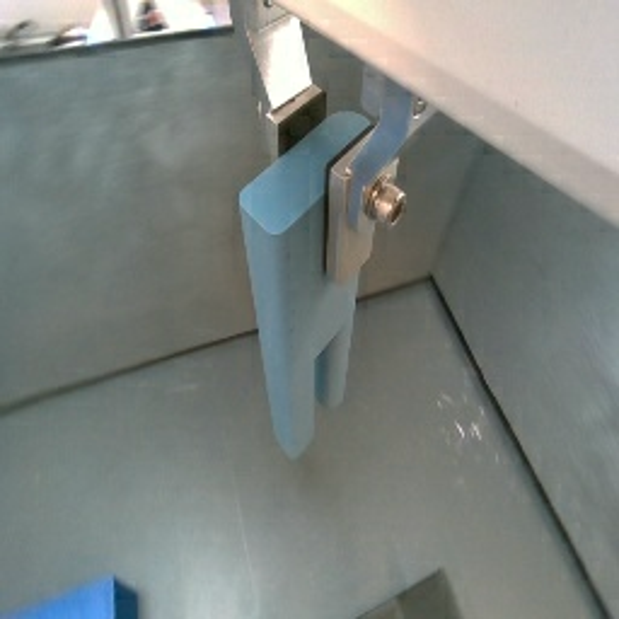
- Now determine: the surface at (284, 274) or the surface at (240, 320), which is farther from the camera?
- The surface at (240, 320)
- Distance of the surface at (540, 284) relative to the surface at (501, 409)? Answer in mm.
- 97 mm
- Please tell me the depth of the surface at (155, 313) as seen from the camera. Answer in mm.
- 354 mm
